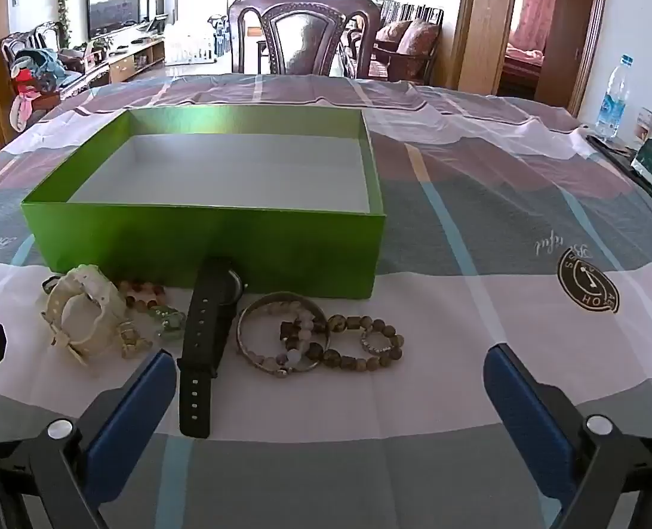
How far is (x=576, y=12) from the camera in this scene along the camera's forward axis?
6.340 ft

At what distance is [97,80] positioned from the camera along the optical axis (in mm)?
2754

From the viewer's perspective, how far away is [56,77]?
205.5 cm

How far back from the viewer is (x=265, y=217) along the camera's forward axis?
0.709 ft

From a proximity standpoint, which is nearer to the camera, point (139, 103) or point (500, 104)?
point (139, 103)

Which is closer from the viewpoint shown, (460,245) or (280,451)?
(280,451)

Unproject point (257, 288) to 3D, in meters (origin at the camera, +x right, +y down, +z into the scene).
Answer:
(-0.049, 0.018, 0.259)

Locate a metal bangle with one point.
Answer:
[278,334]

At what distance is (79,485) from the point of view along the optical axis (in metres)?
0.05

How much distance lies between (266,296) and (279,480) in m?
0.12

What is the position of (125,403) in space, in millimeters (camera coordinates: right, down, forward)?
(-49, 35, 76)

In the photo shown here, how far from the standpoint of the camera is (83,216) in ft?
0.71

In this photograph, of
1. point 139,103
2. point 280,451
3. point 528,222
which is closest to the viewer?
point 280,451

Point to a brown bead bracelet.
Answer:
[368,343]

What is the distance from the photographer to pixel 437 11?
211.5cm

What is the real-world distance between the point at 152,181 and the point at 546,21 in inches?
248.23

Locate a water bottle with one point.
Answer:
(614,95)

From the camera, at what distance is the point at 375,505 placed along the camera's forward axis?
0.521 ft

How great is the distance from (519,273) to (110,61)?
13.652ft

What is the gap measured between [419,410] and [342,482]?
6.4cm
